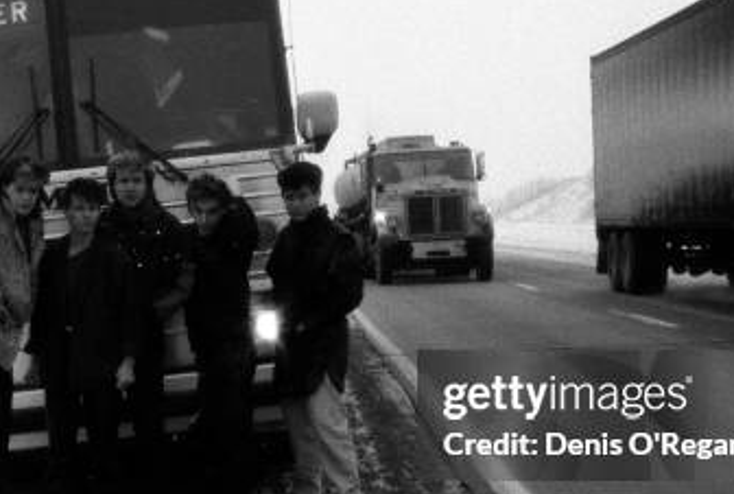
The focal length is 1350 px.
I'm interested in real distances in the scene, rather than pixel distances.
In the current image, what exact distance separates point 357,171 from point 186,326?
23.3m

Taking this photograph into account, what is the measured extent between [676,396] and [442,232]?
51.5ft

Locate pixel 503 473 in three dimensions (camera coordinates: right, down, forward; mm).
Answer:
(779, 1293, 7765)

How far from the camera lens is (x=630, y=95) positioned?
21.4 meters

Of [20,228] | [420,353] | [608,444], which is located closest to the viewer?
[20,228]

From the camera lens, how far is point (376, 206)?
88.8 feet

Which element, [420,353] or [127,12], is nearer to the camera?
[127,12]

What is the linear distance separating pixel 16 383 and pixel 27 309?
89 cm

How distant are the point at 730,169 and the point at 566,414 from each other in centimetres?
758

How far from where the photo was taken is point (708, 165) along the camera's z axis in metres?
17.5

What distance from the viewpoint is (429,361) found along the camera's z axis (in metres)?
12.9

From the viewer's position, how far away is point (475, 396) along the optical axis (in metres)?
10.6

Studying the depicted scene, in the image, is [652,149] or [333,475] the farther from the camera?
[652,149]

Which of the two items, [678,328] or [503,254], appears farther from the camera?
[503,254]

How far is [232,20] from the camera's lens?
24.4ft

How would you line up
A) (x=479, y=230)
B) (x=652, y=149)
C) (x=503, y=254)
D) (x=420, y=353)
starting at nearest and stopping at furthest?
1. (x=420, y=353)
2. (x=652, y=149)
3. (x=479, y=230)
4. (x=503, y=254)

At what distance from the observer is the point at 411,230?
2662 centimetres

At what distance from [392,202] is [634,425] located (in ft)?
58.7

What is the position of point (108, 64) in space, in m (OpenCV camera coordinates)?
(-1.39, -0.98, 7.23)

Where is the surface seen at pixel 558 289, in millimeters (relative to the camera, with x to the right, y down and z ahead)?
(3183, 712, 22750)

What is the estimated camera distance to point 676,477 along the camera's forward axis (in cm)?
759

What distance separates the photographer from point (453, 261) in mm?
26402

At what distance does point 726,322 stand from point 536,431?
7694 millimetres
